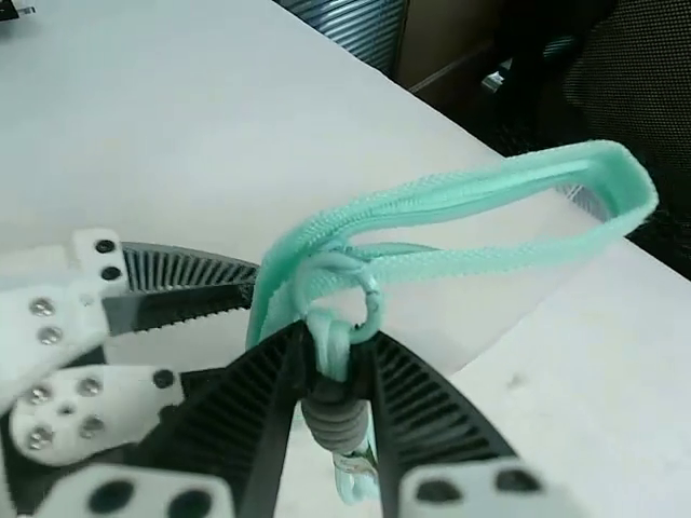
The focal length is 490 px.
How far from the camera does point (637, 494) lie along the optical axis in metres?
0.311

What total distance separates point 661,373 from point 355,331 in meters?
0.330

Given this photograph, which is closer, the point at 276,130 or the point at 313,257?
the point at 313,257

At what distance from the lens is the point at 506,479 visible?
3.02 inches

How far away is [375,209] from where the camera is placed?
4.92 inches

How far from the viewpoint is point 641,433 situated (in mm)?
332

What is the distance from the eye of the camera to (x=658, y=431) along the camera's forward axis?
1.101 ft

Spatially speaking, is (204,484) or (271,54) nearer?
(204,484)

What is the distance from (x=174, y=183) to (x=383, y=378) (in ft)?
1.007

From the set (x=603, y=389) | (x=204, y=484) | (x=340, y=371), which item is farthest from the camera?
(x=603, y=389)

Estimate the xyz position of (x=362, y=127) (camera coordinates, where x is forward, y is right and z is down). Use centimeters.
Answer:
(42.9, 0.6, -11.6)

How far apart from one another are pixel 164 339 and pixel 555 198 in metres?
0.336

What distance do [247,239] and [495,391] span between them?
0.202 meters

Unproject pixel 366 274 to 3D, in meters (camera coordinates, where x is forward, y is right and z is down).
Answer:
(0.128, 0.003, 0.004)

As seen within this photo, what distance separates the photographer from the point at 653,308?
1.269ft

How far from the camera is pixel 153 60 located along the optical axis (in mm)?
427

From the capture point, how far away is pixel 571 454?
0.316m

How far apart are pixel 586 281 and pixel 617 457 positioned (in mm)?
132

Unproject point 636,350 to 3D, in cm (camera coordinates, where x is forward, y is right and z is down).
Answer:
(36.4, 20.9, 6.8)

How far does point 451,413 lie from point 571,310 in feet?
1.031

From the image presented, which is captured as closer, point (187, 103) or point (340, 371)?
point (340, 371)

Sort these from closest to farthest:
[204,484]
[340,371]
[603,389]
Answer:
[204,484] < [340,371] < [603,389]

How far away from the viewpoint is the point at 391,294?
351 mm
